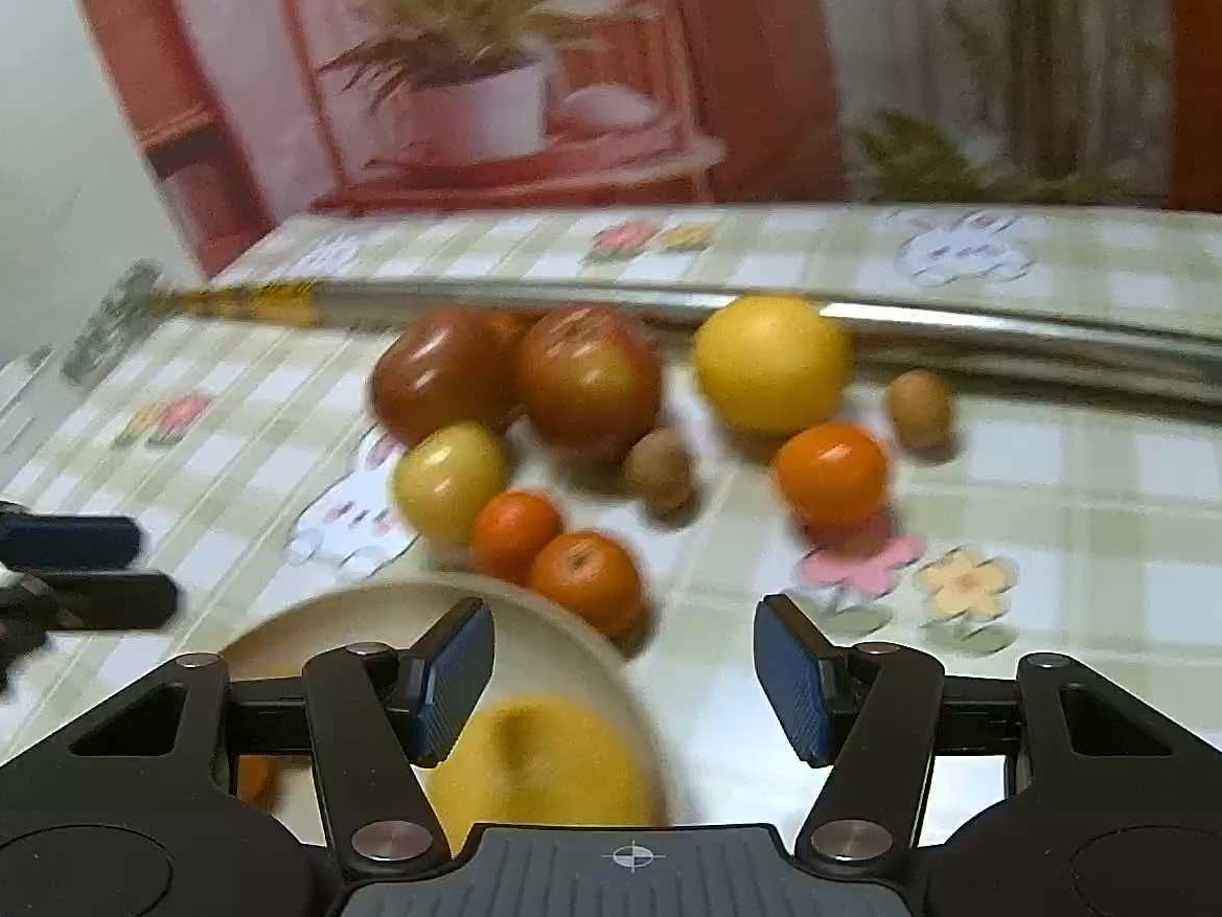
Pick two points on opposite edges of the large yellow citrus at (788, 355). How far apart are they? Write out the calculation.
Real size ~ 5.6 cm
Opposite edges: (710, 404), (838, 325)
Size in pixels = sqrt((838 - 710)**2 + (404 - 325)**2) = 150 px
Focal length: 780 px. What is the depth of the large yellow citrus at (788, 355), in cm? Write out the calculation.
Depth = focal length * real size / size in pixels = 780 * 5.6 / 150 = 29.1 cm
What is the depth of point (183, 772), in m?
0.061
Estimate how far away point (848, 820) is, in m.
0.061
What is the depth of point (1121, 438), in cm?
25.1
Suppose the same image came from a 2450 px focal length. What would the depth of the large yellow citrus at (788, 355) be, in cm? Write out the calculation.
Depth = focal length * real size / size in pixels = 2450 * 5.6 / 150 = 91.5 cm
